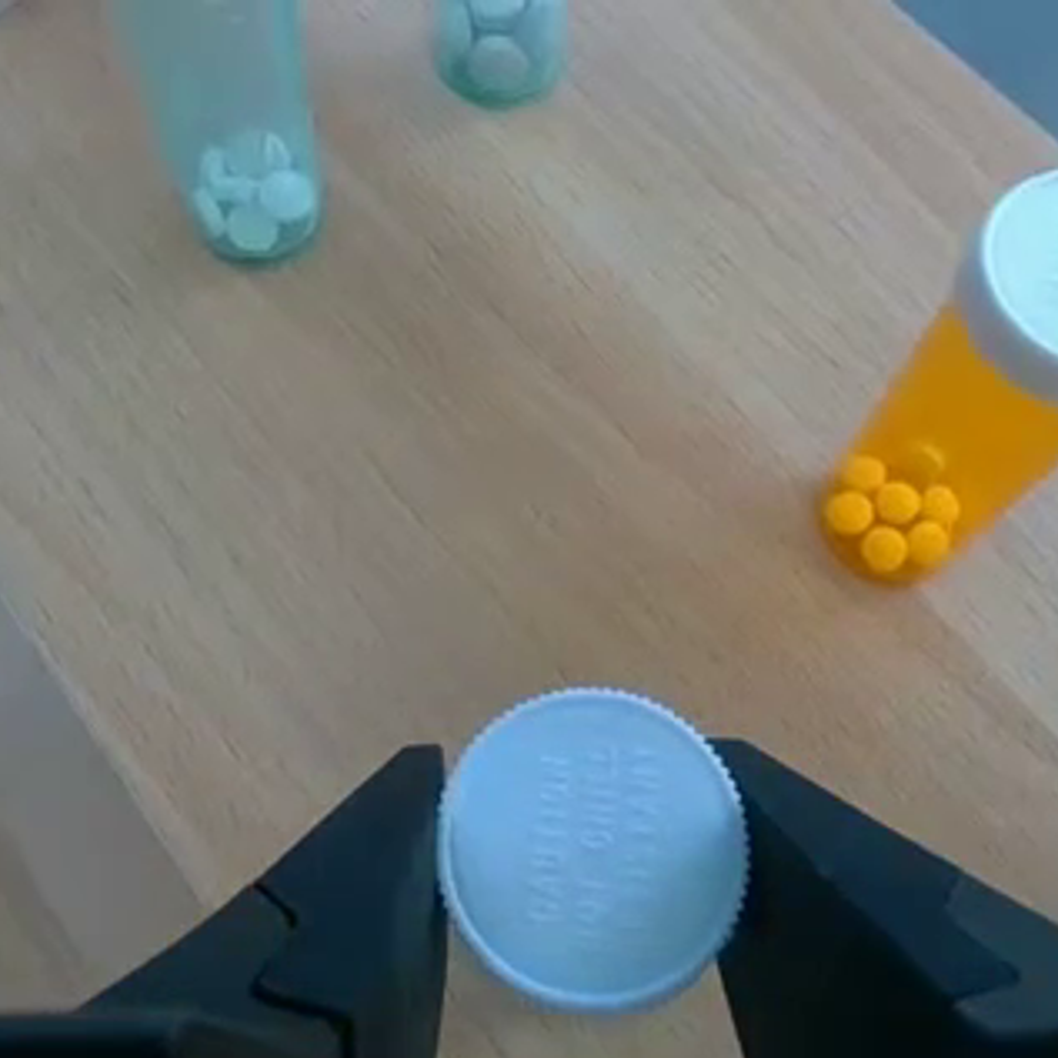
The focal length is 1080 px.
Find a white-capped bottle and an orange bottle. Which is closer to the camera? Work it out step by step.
White-capped bottle: pixel (592, 846), depth: about 8.9 cm
Orange bottle: pixel (1019, 362), depth: about 11.1 cm
Depths: 8.9 < 11.1
Answer: white-capped bottle
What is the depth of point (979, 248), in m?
0.11
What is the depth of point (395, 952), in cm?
7.2
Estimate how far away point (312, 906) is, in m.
0.07
